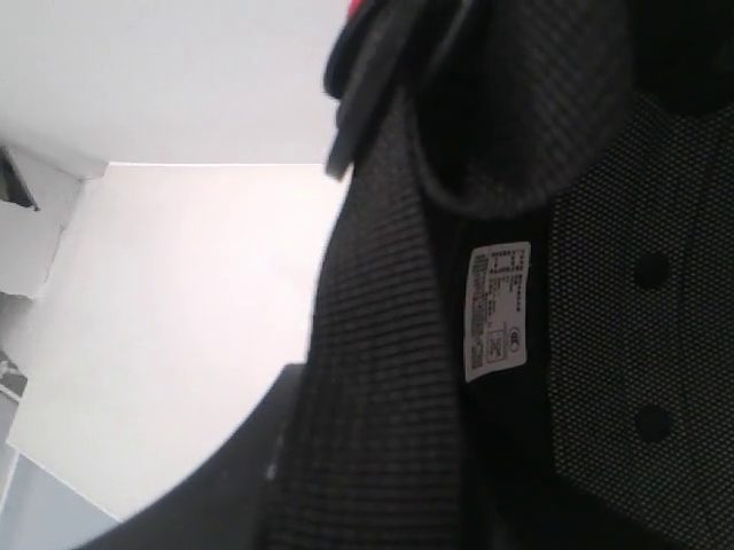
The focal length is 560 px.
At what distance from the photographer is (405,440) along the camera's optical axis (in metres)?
0.07

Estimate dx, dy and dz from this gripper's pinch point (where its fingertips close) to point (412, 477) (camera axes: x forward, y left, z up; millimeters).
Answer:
(-47, -6, 3)

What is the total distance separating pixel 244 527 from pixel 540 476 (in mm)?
39

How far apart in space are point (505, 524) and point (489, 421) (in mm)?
29

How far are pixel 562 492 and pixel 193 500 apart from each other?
4.6cm

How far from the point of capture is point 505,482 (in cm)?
7.3

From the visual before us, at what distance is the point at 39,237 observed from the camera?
8.189 ft

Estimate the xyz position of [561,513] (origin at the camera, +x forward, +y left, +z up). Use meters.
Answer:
(0.066, -0.023, -0.030)

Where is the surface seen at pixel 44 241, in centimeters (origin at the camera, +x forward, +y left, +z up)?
(250.6, 141.2, 4.9)

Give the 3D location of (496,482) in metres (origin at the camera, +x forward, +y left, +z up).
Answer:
(0.073, -0.017, -0.030)

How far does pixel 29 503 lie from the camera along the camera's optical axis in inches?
73.59

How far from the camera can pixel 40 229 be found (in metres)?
2.50

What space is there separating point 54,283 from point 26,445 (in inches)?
25.25

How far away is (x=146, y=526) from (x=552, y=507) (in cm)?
4.7

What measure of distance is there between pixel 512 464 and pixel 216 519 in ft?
0.13

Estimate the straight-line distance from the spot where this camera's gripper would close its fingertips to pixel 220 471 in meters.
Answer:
0.05

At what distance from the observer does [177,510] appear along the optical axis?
0.221ft

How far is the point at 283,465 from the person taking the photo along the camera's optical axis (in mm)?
79

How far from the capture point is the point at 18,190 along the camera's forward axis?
2.57 meters

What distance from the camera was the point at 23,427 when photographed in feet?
6.48
